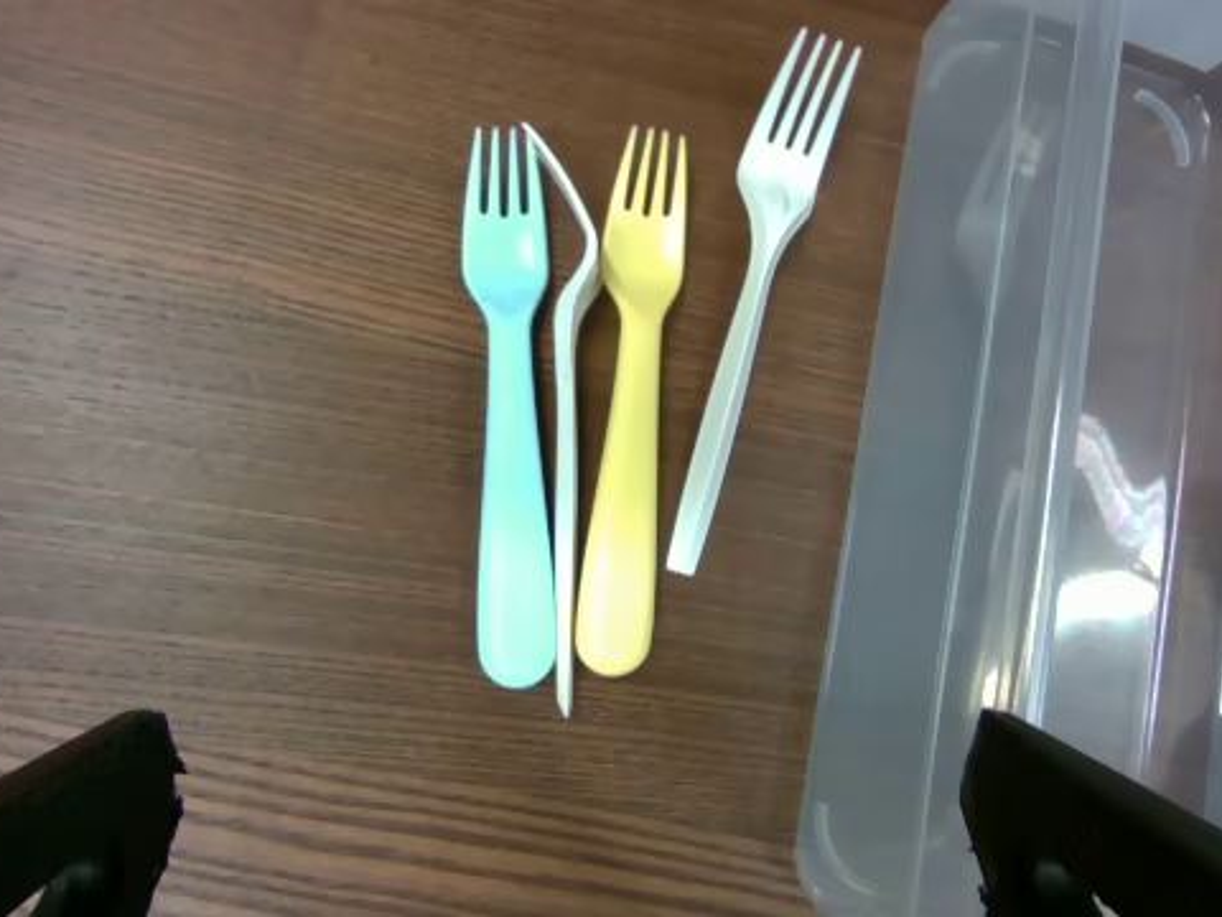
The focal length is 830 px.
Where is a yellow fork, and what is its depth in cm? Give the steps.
Position in the image: (632, 406)
Endpoints: (615, 677), (652, 128)
Apparent size = sqrt((652 - 615)^2 + (677 - 128)^2) = 550 px
True size: about 16.7 cm
Distance = focal length * true size / apparent size = 830 * 16.7 / 550 = 25.2 cm
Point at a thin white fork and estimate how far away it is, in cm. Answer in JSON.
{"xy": [568, 436], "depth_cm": 24.0}
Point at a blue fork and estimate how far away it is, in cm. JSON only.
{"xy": [510, 436], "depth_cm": 23.4}
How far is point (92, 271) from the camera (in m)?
0.227
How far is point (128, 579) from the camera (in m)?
0.220
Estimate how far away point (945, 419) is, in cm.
26.3
